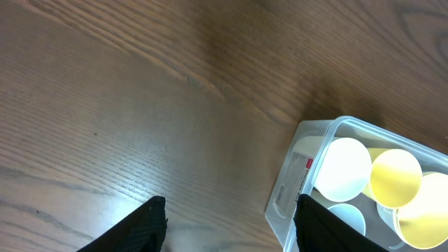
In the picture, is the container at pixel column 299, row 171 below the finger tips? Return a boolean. false
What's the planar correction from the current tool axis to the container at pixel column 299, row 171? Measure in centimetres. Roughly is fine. right 9 centimetres; down 10 centimetres
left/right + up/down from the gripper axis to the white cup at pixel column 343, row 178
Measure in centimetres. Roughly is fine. right 14 centimetres; down 10 centimetres
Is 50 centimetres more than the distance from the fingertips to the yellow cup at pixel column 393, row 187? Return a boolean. true
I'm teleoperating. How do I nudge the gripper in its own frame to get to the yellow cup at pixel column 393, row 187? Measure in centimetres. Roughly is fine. right 22 centimetres; down 13 centimetres; forward 16 centimetres
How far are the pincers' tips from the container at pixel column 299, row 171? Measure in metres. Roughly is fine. 0.21 metres
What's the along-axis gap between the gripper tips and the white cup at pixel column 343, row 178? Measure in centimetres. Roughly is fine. 15 centimetres
